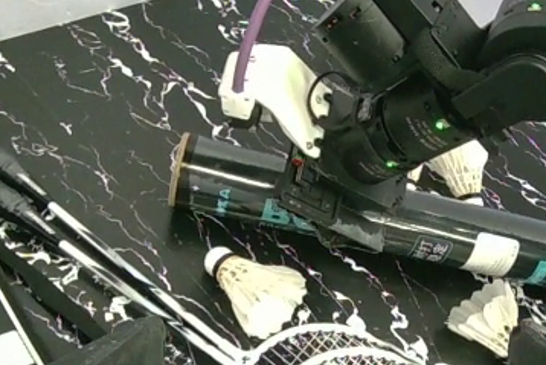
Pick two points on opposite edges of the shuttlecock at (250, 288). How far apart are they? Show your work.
Actual size: about 5.0 cm
Endpoints: (240, 324), (258, 264)
Size in the image = sqrt((258 - 240)^2 + (324 - 264)^2) = 63 px
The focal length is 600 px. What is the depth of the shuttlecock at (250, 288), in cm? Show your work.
Distance from the camera = focal length * actual size / size in the image = 600 * 5.0 / 63 = 47.6 cm
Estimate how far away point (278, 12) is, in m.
0.751
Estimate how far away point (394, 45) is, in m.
0.341
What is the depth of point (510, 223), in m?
0.562
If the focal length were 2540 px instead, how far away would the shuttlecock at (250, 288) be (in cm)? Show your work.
Distance from the camera = focal length * actual size / size in the image = 2540 * 5.0 / 63 = 201.6 cm
